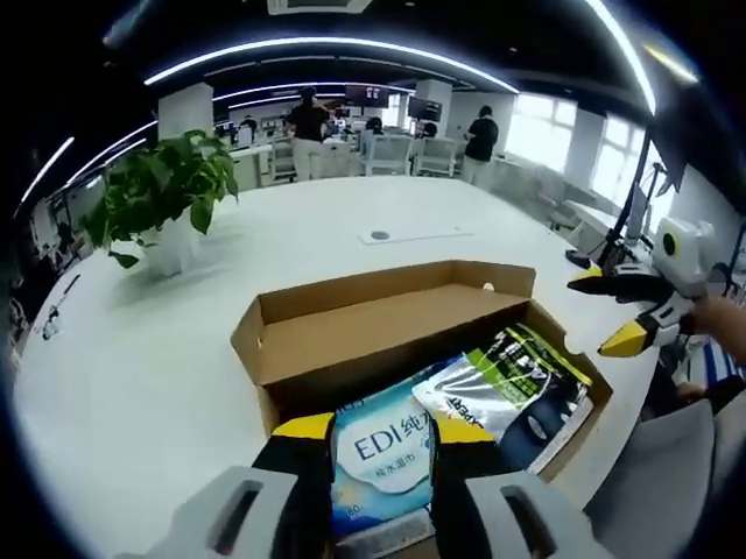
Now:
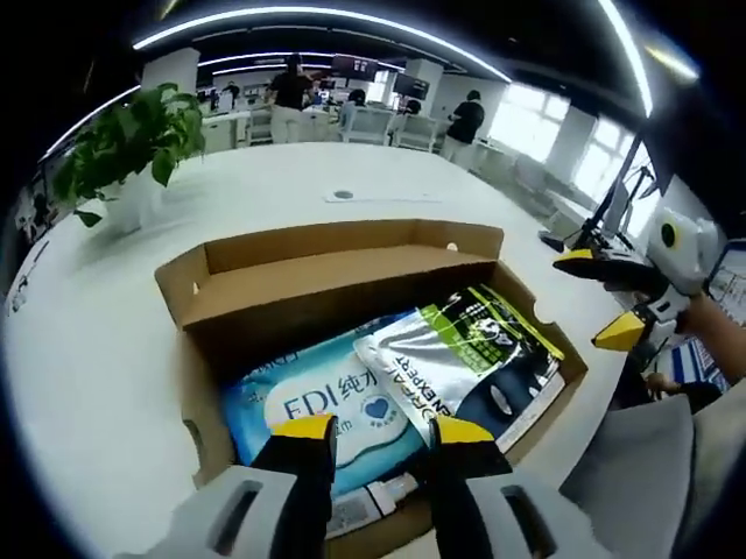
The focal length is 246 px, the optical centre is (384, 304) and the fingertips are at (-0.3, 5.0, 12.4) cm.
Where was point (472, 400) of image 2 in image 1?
[513, 429]
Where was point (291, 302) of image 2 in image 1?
[357, 359]
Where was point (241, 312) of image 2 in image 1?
[315, 371]
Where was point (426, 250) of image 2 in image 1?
[465, 292]
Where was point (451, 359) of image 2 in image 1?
[495, 396]
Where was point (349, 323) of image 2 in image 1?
[405, 370]
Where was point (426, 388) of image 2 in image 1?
[475, 423]
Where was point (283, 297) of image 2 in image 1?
[352, 356]
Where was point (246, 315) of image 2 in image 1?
[319, 372]
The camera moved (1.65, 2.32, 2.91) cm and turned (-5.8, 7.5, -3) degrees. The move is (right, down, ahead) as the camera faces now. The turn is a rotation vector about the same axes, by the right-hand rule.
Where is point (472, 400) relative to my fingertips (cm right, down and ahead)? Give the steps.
Same point in image 1: (513, 429)
Lens distortion: too large to triangulate
Depth: about 15.3 cm
Right of the camera: about 6.1 cm
Down from the camera: about 6.6 cm
Offset = (right, down, depth) - fingertips = (6.1, 6.6, 15.3) - (-0.3, 5.0, 12.4) = (6.4, 1.6, 2.9) cm
Between the fingers? no
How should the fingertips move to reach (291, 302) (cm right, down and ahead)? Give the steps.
Same point in image 1: (357, 359)
Lens distortion: too large to triangulate
Depth: about 15.2 cm
Right of the camera: about -6.0 cm
Down from the camera: about -0.1 cm
Offset = (right, down, depth) - fingertips = (-6.0, -0.1, 15.2) - (-0.3, 5.0, 12.4) = (-5.7, -5.1, 2.8) cm
Between the fingers? no
